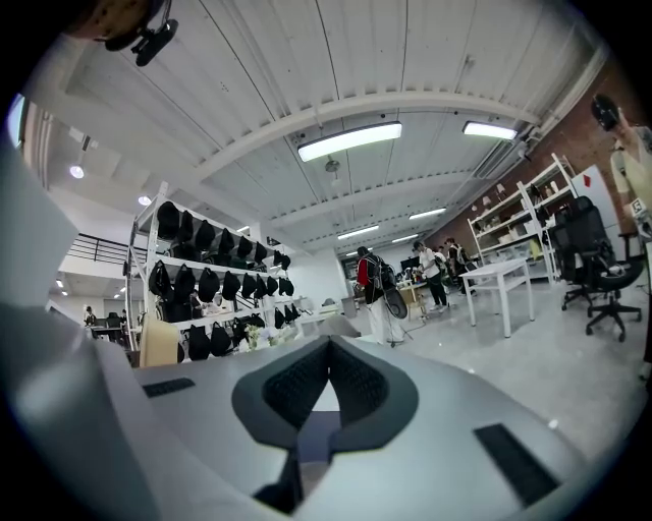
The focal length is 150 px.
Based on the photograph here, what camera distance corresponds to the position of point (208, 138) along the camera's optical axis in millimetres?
1165

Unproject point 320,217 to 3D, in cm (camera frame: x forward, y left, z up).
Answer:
(368.6, 23.1, 106.8)

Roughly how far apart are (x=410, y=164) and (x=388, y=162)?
496mm

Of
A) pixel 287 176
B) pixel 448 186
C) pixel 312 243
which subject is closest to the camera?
pixel 287 176

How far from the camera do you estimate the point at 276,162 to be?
186.1 centimetres

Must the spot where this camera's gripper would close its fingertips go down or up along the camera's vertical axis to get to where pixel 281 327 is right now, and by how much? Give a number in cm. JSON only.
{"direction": "down", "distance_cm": 82.8}

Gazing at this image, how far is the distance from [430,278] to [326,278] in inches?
125.83

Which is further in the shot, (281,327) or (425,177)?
(425,177)

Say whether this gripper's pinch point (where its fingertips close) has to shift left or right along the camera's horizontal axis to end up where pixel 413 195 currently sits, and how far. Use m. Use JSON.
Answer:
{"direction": "right", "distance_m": 2.140}

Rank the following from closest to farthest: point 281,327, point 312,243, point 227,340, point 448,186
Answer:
point 227,340 → point 281,327 → point 448,186 → point 312,243

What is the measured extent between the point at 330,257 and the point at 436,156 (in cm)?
406.1

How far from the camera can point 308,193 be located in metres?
2.77

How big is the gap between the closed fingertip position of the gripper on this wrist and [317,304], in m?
5.34

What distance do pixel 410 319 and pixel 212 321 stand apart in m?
3.52

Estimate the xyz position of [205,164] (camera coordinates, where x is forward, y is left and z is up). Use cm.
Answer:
(141.4, 154.8, 120.1)

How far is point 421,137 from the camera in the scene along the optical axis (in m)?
1.77

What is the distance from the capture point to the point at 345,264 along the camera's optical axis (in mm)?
5321

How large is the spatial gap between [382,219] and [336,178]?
293.0 cm

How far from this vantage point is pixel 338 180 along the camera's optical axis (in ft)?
7.02

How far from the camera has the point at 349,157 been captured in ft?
6.78

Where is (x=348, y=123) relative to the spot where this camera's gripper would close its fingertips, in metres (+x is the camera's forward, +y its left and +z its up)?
(1.385, -0.237, 1.716)

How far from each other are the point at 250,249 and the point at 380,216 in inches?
152.74

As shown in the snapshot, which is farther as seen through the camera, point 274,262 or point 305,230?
point 305,230

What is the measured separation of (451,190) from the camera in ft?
11.27

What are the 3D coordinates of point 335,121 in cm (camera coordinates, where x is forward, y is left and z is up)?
(143.9, -6.8, 163.3)

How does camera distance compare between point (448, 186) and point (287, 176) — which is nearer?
point (287, 176)

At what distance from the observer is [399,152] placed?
2065mm
